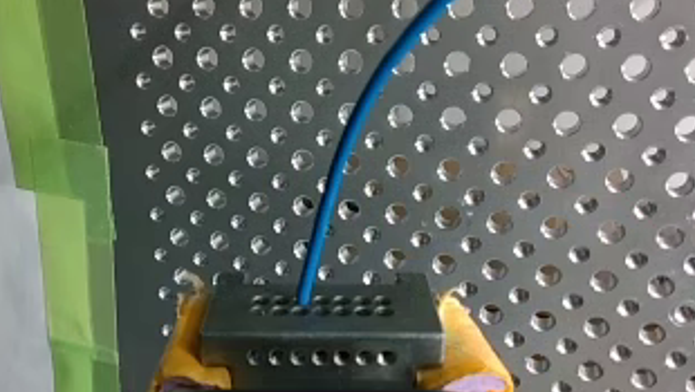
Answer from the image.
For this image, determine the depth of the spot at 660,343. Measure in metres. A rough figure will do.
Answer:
0.27 m
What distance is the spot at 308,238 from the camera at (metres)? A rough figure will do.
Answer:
0.29 m
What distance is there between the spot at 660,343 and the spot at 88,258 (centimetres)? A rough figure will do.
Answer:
25 cm
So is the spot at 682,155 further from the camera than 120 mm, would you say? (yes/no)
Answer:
yes
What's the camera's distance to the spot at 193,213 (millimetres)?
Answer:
301 mm
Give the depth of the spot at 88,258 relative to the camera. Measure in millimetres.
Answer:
321 mm
